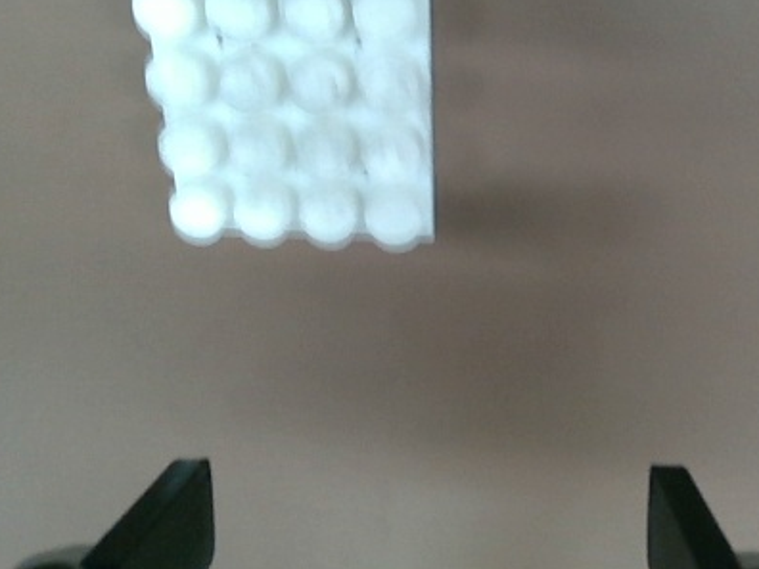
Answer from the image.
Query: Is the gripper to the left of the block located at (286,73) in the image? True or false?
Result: False
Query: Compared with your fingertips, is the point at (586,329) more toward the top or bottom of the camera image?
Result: Top
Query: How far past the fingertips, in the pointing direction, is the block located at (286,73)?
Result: 7.1 in
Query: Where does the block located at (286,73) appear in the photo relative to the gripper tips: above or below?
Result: Above
